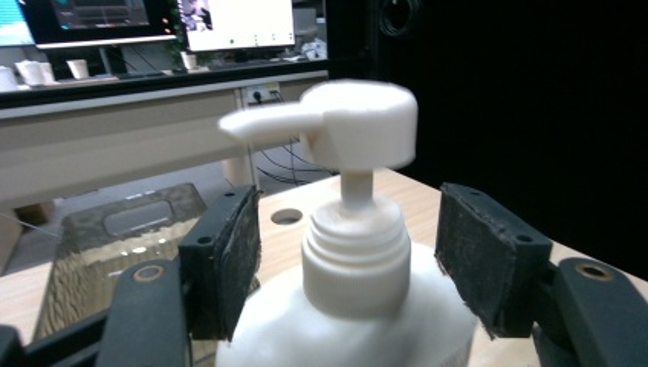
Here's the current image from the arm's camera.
- the bottle near (x=352, y=305) depth (from camera) (feet): 0.3
- distance camera to the spot at pixel (x=428, y=295) (feet): 0.3
- distance from camera to the spot at pixel (x=222, y=17) (feet): 5.5
